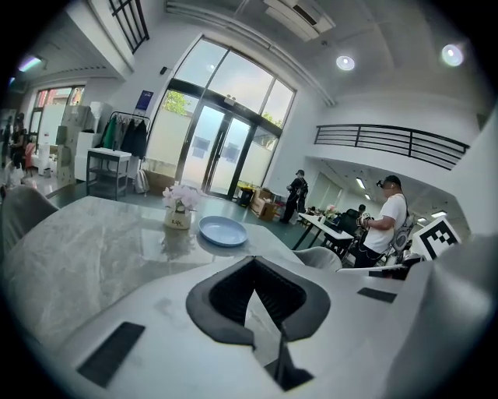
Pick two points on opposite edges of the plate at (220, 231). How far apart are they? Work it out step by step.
True span ~ 24.4 cm
Edge pixels: (199, 224), (246, 239)
Span in pixels = sqrt((246 - 199)**2 + (239 - 224)**2) = 49 px
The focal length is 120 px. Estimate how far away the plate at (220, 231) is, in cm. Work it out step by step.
Depth = focal length * true span / span in pixels = 120 * 24.4 / 49 = 59.8 cm
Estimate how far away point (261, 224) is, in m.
2.731
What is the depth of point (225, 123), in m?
2.763
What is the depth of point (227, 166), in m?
3.199
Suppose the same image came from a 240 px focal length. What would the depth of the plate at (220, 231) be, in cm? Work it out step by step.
Depth = focal length * true span / span in pixels = 240 * 24.4 / 49 = 119.5 cm
